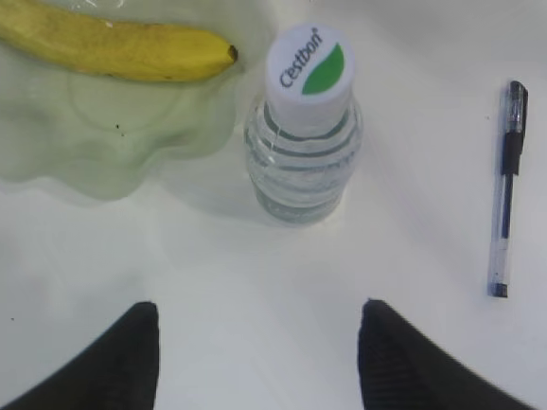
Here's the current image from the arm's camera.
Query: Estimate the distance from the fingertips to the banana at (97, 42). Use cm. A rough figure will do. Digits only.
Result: 29
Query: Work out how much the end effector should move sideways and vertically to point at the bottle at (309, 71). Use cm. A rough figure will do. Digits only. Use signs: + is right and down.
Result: [2, -6]
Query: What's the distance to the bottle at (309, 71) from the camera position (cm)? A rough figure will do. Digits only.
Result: 16
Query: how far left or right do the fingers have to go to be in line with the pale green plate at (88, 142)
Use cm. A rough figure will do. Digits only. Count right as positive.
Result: -12
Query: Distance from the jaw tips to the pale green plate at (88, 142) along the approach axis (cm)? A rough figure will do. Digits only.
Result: 24
